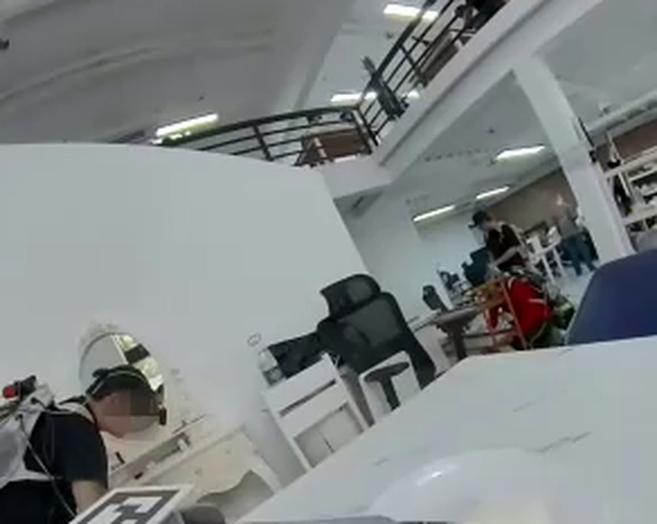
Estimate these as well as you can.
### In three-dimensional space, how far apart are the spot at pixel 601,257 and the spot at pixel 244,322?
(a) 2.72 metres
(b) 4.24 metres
(a)

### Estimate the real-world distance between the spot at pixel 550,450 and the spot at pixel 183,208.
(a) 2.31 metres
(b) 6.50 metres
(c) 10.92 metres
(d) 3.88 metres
(a)

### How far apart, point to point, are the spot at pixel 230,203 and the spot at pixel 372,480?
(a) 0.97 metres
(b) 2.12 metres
(b)

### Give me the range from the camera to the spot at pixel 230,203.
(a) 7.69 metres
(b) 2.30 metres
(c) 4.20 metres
(b)

